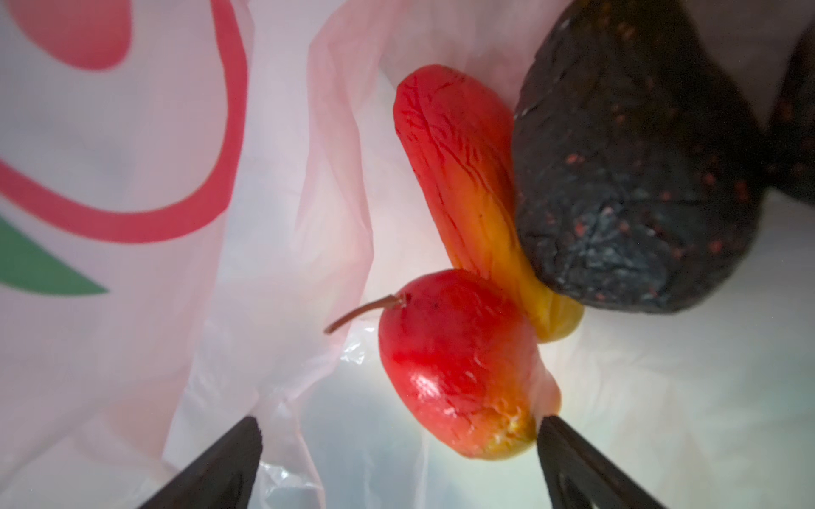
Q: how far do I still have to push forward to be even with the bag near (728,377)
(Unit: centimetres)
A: 1.3 cm.
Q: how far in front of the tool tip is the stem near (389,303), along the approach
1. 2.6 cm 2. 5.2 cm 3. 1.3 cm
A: 1.
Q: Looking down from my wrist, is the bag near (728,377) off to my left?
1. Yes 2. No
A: 2.
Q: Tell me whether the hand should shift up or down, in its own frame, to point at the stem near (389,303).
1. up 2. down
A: 1.
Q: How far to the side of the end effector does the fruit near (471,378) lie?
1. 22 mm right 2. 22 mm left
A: 1.
